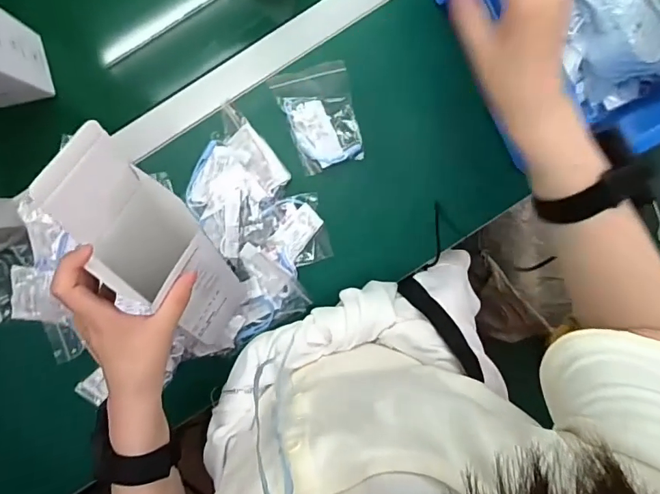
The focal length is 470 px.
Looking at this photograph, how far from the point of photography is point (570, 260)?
403 mm

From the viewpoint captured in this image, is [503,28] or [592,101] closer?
[503,28]

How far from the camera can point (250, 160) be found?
0.562 meters

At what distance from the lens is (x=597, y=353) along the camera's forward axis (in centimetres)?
28.0

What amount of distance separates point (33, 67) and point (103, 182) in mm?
267

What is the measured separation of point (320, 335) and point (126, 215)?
204 mm

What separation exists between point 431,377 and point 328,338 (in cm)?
11.2

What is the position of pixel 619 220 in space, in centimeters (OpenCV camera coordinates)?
(22.4, -2.0, 36.5)

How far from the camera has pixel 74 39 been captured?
2.456 ft

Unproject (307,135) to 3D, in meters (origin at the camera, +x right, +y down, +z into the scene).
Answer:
(-0.027, -0.134, 0.565)

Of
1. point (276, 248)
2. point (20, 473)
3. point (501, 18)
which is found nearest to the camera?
point (501, 18)

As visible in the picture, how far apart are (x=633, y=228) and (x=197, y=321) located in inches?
14.66

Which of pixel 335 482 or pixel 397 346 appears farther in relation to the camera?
pixel 397 346

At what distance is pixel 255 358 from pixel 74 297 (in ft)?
0.610

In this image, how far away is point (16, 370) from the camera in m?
0.826

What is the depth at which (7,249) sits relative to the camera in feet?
1.812

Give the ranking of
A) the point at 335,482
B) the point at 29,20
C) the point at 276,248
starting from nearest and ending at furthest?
the point at 335,482
the point at 276,248
the point at 29,20

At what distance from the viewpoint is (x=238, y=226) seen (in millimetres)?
559

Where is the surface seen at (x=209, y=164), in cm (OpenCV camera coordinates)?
(-14.3, -9.7, 55.8)

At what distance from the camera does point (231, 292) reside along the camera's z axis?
479mm

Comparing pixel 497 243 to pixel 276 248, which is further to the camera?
pixel 497 243

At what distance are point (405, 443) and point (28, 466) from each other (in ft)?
2.902

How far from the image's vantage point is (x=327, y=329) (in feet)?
1.473
